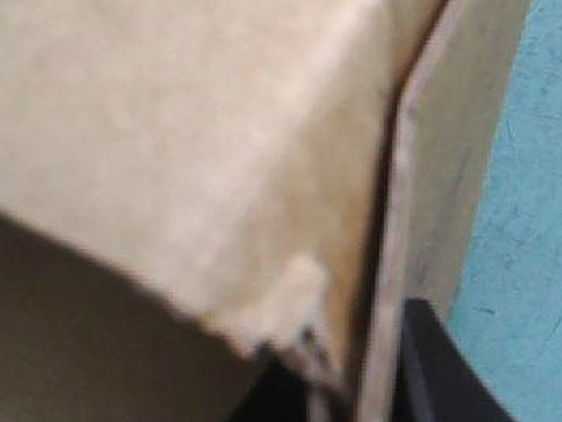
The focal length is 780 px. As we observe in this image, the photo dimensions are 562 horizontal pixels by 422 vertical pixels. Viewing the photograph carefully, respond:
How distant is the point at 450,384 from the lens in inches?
3.63

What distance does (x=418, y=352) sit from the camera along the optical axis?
9.9 centimetres

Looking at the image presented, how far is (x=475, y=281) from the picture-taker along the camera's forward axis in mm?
253

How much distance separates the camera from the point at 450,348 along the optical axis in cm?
10.3

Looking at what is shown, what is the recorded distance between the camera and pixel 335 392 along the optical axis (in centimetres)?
8.7

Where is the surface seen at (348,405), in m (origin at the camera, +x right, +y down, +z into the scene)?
(0.008, 0.021, 0.088)

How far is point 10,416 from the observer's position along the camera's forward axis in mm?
214

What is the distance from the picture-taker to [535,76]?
11.04 inches

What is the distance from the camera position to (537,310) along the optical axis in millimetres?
247

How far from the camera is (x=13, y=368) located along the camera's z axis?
0.21m
